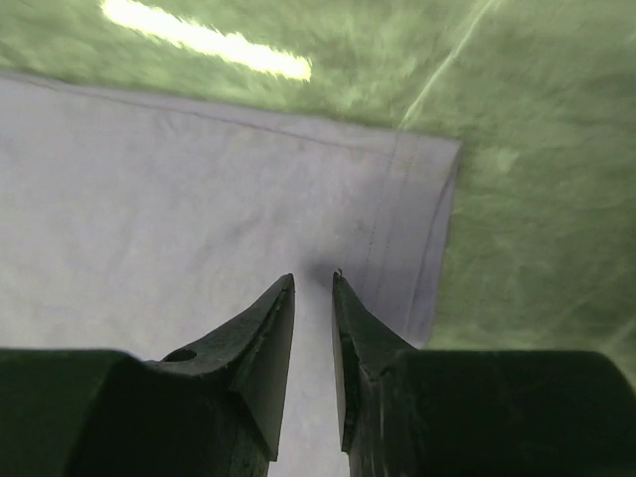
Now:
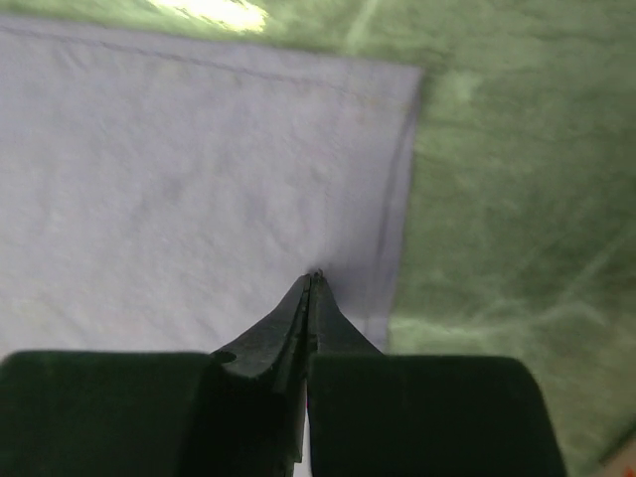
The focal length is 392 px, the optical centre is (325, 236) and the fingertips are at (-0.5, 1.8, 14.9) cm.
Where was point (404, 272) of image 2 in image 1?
[440, 320]
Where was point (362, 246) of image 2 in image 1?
[399, 292]
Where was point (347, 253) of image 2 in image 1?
[385, 298]
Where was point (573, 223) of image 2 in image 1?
[605, 286]
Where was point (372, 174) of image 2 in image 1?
[413, 229]
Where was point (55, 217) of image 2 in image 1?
[132, 251]
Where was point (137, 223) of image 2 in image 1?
[201, 261]
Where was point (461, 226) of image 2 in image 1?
[497, 282]
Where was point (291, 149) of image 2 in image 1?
[341, 204]
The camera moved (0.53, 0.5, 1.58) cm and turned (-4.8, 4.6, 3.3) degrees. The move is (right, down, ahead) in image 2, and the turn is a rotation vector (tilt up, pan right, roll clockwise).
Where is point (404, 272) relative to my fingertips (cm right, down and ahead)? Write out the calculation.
Same point in image 1: (440, 320)
Lens distortion: small
Without the rotation = (440, 320) rotated by (4.8, -4.6, -3.3) degrees = (409, 279)
Shift in y = 279 - 272 = 7 px, too small to triangulate
Depth ≈ 14.8 cm
Right of the camera = (x - centre x) * depth / focal length = (404 - 325) * 14.8 / 392 = 3.0 cm
Down from the camera = (y - centre y) * depth / focal length = (272 - 236) * 14.8 / 392 = 1.4 cm
From the fingertips = (right, down, depth) - fingertips = (3.0, 1.4, 14.8) - (-0.5, 1.8, 14.9) = (3.5, -0.4, -0.1) cm
Would the fingertips close on that exact spot? maybe
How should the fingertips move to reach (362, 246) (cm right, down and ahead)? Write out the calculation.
Same point in image 1: (399, 292)
Lens distortion: small
Without the rotation = (399, 292) rotated by (4.8, -4.6, -3.3) degrees = (368, 255)
Shift in y = 255 - 246 = 9 px, too small to triangulate
Depth ≈ 14.5 cm
Right of the camera = (x - centre x) * depth / focal length = (362 - 325) * 14.5 / 392 = 1.4 cm
Down from the camera = (y - centre y) * depth / focal length = (246 - 236) * 14.5 / 392 = 0.4 cm
From the fingertips = (right, down, depth) - fingertips = (1.4, 0.4, 14.5) - (-0.5, 1.8, 14.9) = (1.9, -1.4, -0.4) cm
Would the fingertips close on that exact spot? maybe
